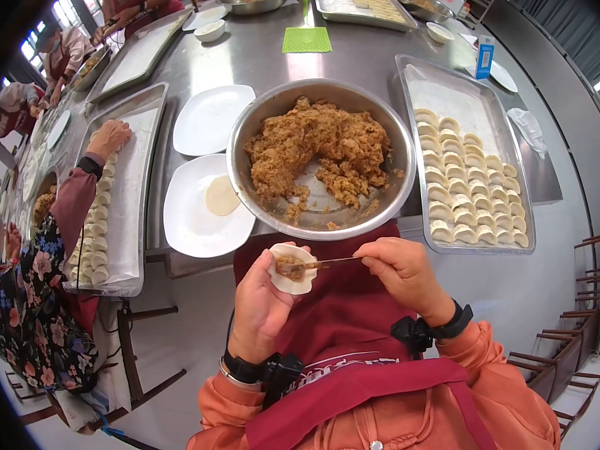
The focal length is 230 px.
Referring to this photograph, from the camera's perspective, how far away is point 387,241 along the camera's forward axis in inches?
9.25

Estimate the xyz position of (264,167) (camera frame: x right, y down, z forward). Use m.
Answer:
(-0.054, -0.086, 0.335)

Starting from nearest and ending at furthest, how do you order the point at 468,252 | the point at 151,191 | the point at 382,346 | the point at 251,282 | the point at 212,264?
the point at 251,282 → the point at 468,252 → the point at 382,346 → the point at 151,191 → the point at 212,264

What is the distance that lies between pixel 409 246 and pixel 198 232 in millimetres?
317

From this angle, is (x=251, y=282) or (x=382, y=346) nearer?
(x=251, y=282)

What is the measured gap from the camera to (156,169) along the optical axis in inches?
17.05

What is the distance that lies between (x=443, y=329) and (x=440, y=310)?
3.1cm

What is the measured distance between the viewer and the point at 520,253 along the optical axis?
0.306m

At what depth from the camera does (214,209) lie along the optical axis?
0.373 metres

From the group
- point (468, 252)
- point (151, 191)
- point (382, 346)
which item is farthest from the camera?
point (151, 191)

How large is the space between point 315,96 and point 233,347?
413mm

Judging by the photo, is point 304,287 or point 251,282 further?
point 304,287

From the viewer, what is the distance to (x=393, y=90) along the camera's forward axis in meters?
0.478

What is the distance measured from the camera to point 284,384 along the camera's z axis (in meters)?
0.250

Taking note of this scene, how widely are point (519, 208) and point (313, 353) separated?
1.772ft

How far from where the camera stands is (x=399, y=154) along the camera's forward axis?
1.089ft

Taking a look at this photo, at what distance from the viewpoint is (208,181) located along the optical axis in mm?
384

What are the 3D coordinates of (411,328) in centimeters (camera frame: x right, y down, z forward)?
(14.5, 13.7, 25.6)

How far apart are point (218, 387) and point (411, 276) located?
0.911 ft

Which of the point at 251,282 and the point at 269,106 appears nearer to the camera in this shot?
the point at 251,282

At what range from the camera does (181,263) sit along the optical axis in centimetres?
81.4

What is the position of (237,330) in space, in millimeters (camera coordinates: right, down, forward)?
(-75, 121, 241)

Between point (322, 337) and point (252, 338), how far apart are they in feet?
0.516
